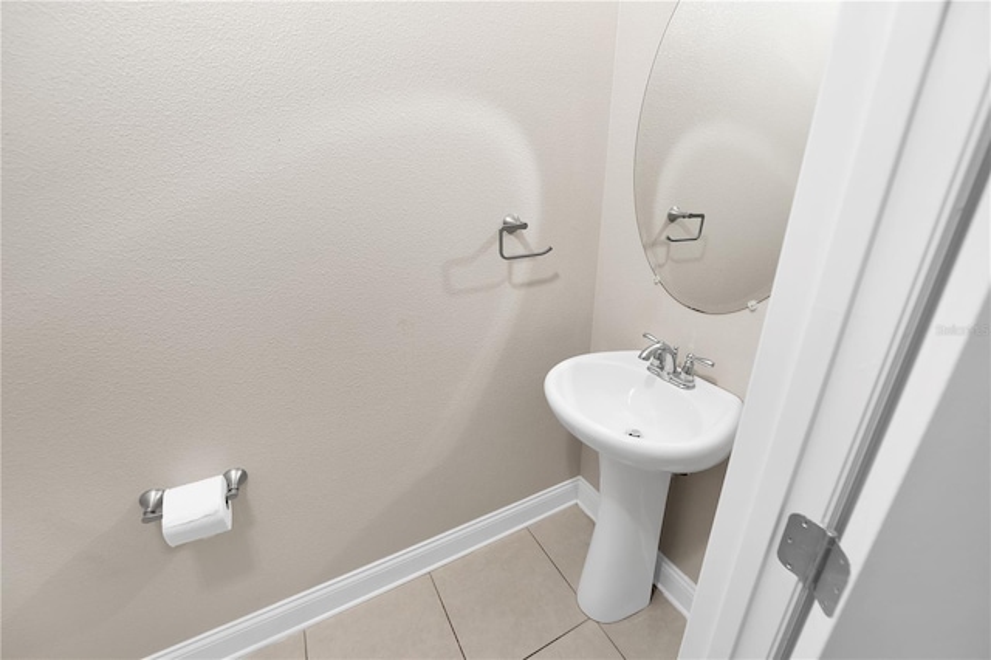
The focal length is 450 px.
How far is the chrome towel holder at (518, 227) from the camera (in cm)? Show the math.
Endpoints: (497, 247), (552, 247)
Actual span ≈ 15.5 cm
Span in pixels = 552 - 497 = 55 px
Distance = focal length · actual span / span in pixels = 450 · 15.5 / 55 = 126.8 cm
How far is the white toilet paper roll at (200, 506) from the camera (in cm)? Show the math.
Endpoints: (160, 521), (230, 501)
Actual span ≈ 16.7 cm
Span in pixels = √((230 - 160)² + (521 - 501)²) = 73 px
Distance = focal length · actual span / span in pixels = 450 · 16.7 / 73 = 102.9 cm
